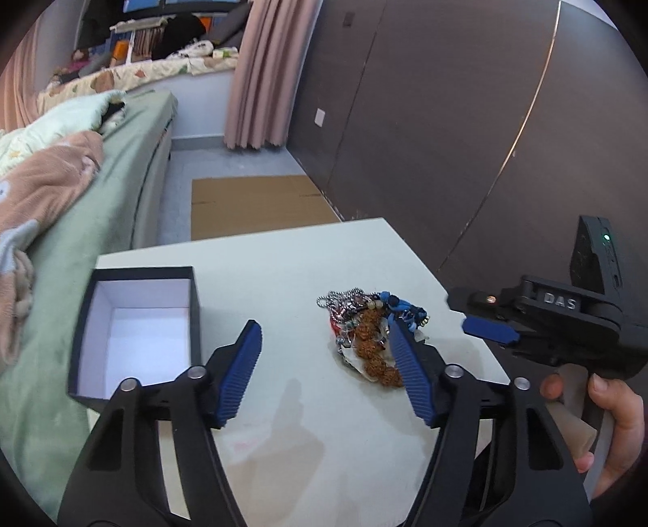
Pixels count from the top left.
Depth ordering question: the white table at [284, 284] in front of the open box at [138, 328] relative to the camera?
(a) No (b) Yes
(a) No
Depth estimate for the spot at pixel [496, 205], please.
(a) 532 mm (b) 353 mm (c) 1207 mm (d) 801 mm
(a) 532 mm
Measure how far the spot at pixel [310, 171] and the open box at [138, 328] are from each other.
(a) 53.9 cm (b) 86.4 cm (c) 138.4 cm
(c) 138.4 cm
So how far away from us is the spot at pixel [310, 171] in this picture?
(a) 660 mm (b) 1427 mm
(b) 1427 mm
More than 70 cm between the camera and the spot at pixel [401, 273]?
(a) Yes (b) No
(b) No
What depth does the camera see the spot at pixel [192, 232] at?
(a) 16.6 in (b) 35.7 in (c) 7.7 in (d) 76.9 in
(b) 35.7 in
